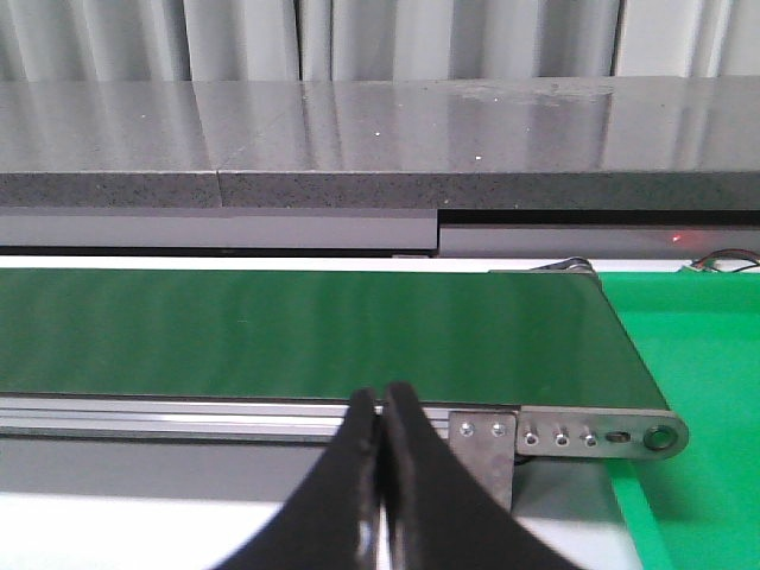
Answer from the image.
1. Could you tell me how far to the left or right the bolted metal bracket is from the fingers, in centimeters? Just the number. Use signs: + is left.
-4.9
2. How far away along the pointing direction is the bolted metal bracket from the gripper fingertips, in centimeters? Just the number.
15.0
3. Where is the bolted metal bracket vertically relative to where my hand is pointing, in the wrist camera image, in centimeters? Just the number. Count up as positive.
-11.1
